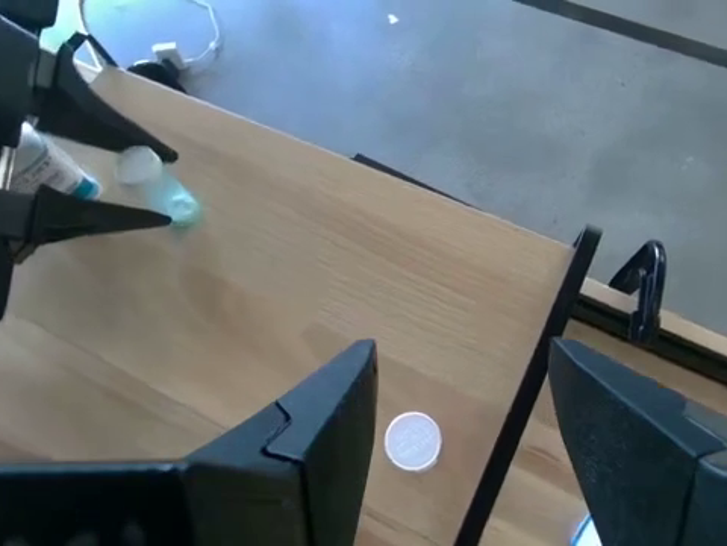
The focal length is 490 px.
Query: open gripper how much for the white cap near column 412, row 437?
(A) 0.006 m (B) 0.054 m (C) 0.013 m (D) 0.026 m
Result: (D) 0.026 m
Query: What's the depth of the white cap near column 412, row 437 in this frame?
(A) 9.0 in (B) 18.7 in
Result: (A) 9.0 in
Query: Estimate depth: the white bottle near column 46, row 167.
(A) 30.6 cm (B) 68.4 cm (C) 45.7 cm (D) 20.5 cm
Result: (A) 30.6 cm
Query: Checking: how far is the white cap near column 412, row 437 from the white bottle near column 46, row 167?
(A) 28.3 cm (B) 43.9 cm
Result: (A) 28.3 cm
